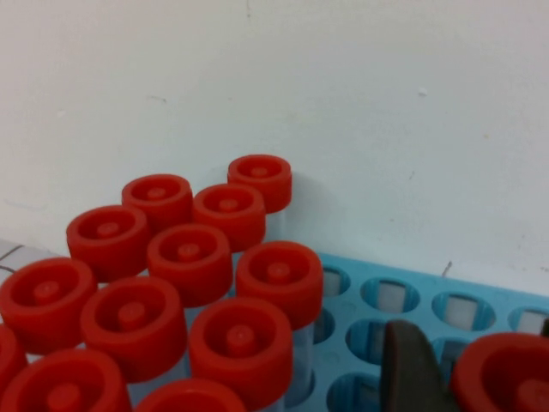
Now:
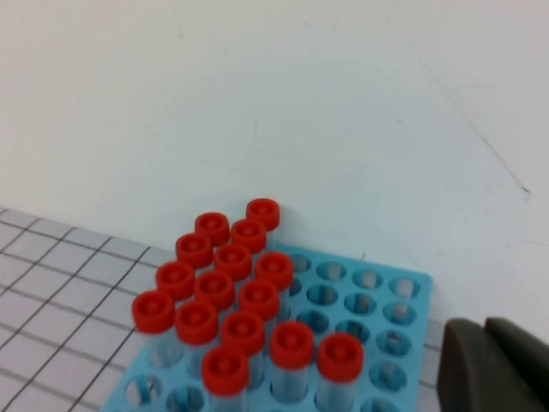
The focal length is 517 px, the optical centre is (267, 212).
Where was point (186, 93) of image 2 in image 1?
out of view
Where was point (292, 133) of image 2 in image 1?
[320, 15]
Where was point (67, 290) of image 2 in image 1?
out of view
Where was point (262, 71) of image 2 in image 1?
out of view
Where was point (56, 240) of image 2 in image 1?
out of view
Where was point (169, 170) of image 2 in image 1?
[98, 118]
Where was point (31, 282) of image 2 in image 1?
out of view
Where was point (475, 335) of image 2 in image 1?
on the gripper
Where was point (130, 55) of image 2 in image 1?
out of view
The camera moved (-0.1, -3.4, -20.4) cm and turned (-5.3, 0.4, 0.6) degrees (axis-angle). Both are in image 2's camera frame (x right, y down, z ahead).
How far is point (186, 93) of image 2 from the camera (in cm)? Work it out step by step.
In image 1: out of view, so can't triangulate
Estimated depth ≈ 41.2 cm
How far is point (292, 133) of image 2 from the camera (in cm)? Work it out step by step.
In image 1: (320, 15)
Lens distortion: small
Without the rotation = (320, 15) rotated by (5.3, -0.4, -0.6) degrees = (316, -42)
Shift in y = -42 - 133 = -175 px
Pixels from centre = -42 - 212 = -254 px
Depth = (focal length × move down - pixels from centre × move ahead) / shift = (517 × (-3.4) - (-254) × (-20.4)) / (-175) = (-1757.8 - 5181.6) / (-175) = -6939.4 / (-175) = 39.7 cm
